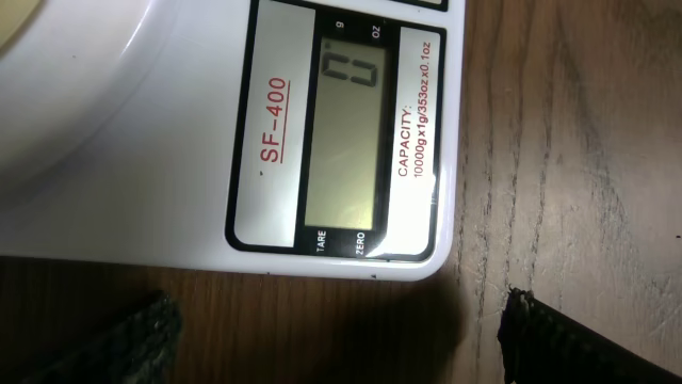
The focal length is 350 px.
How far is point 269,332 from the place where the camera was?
10.7 cm

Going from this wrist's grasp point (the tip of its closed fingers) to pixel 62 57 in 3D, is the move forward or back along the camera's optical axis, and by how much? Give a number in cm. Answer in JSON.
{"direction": "back", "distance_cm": 2.4}

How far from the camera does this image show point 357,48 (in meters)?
0.098

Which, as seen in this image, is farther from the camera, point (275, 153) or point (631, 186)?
point (631, 186)

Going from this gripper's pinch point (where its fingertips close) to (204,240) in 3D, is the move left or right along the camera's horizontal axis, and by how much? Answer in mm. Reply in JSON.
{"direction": "left", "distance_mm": 34}

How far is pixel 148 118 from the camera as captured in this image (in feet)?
0.283

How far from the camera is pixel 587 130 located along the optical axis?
0.121 meters

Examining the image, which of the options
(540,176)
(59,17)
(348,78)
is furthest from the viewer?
(540,176)

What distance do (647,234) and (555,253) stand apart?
0.035 meters

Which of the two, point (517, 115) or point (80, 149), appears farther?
point (517, 115)

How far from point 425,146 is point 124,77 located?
7.8cm

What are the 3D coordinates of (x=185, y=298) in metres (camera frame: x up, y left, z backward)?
(-0.033, 0.048, -0.106)

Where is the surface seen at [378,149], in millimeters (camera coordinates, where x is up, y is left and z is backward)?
(12, -10, -97)

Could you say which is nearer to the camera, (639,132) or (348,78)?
(348,78)

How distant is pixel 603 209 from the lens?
0.119 meters

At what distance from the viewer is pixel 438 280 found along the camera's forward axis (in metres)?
0.113

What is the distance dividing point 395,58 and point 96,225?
0.090 metres

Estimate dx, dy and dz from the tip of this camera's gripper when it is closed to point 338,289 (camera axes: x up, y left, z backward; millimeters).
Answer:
(3, 1, -15)

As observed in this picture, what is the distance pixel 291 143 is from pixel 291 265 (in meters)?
0.032

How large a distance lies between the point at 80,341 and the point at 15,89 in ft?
0.171

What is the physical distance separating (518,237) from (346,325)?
64 millimetres

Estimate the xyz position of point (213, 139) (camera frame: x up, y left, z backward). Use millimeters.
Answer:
(14, 33, -89)

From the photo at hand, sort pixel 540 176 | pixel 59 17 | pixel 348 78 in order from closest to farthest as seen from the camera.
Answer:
pixel 59 17 → pixel 348 78 → pixel 540 176

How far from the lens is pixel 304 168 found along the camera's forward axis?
9.3 centimetres

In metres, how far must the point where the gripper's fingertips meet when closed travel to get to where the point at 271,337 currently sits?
0.027

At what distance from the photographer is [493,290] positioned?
114mm

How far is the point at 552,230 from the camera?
11.7cm
